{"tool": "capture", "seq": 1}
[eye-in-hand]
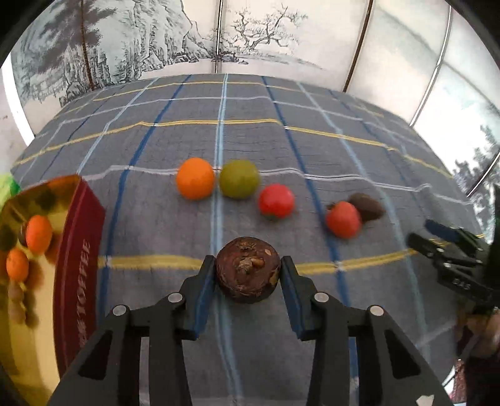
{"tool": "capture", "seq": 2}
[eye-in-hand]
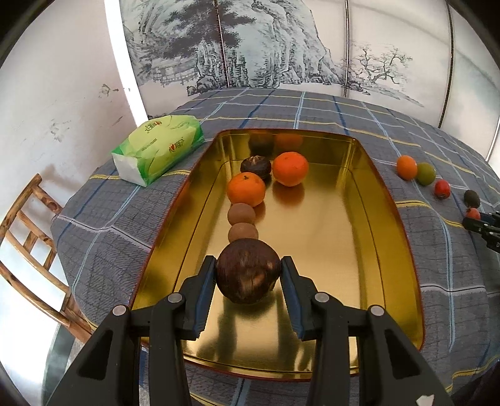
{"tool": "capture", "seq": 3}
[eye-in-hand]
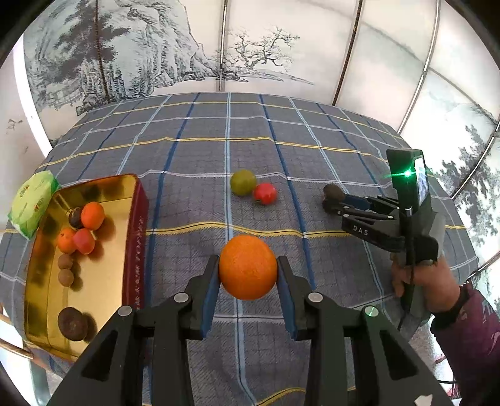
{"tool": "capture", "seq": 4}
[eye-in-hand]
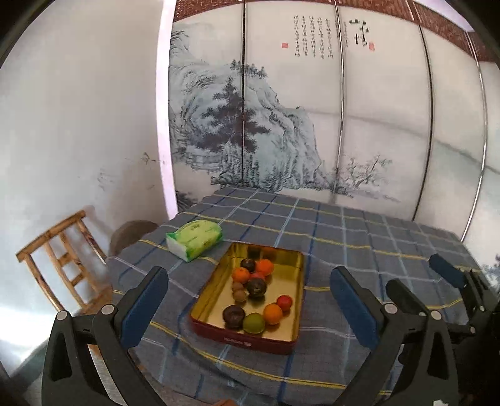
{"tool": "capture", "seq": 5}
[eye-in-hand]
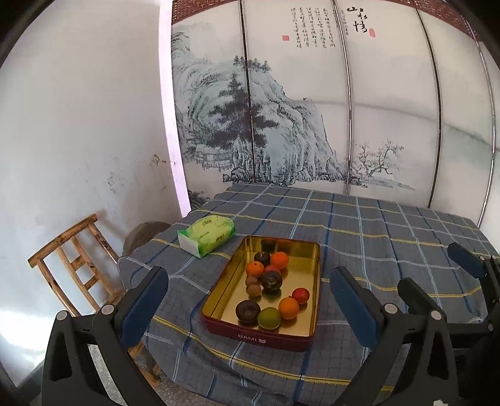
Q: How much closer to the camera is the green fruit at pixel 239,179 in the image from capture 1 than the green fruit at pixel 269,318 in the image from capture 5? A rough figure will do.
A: 101 mm.
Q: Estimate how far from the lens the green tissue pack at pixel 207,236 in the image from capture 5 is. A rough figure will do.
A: 461 mm.
